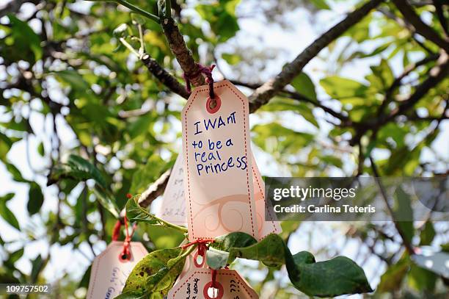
Before I do anything, I need to know how wide the hanging wish tag located at 217,163 is.
Answer: about 1.9 inches
nearer the camera? the green leaf located at 85,174 or the knot in string located at 205,73
Answer: the knot in string
Camera-to-hanging wish tag located at 217,163 range?
Answer: about 22.5 inches
What is the true 3D distance from the knot in string located at 205,73 to the red string located at 127,235?
Answer: about 6.5 inches
